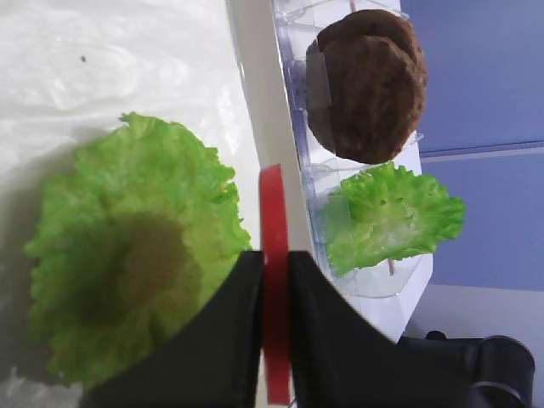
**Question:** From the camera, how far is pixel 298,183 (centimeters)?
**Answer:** Looks like 27.4 cm.

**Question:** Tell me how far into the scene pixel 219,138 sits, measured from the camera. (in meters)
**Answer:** Roughly 0.241 m.

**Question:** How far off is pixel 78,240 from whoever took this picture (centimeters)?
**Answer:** About 14.6 cm.

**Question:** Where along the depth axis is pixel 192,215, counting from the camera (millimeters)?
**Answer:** Approximately 195 mm.

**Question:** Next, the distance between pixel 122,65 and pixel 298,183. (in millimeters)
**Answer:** Straight line: 131 mm.

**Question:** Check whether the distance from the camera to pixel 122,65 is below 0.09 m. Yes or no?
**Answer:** no

